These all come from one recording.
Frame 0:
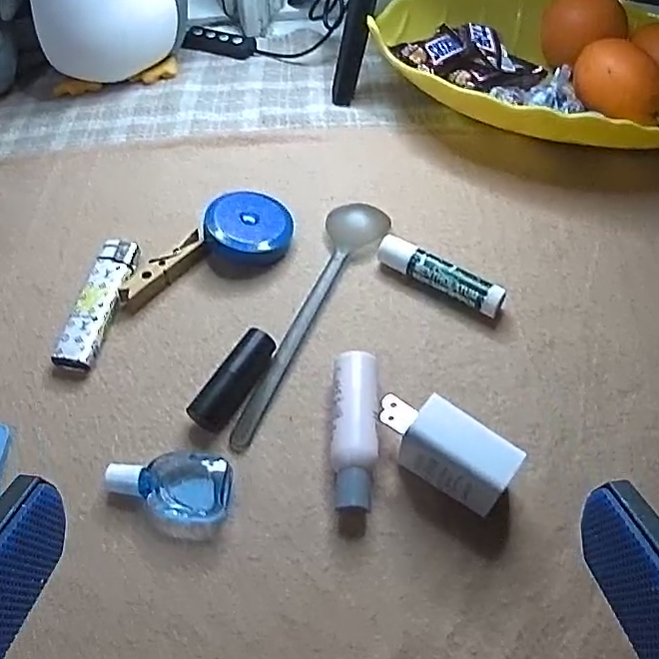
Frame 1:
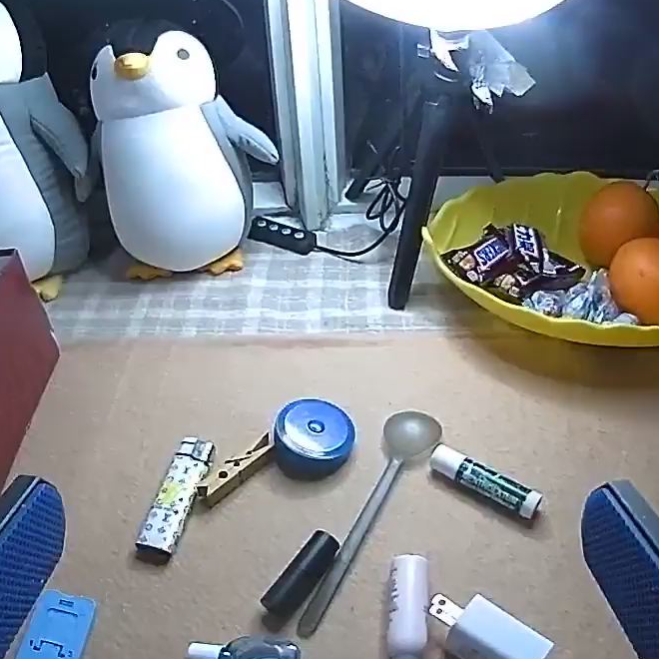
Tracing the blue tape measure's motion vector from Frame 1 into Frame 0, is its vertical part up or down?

Up.

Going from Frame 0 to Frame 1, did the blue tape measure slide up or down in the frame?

Down.

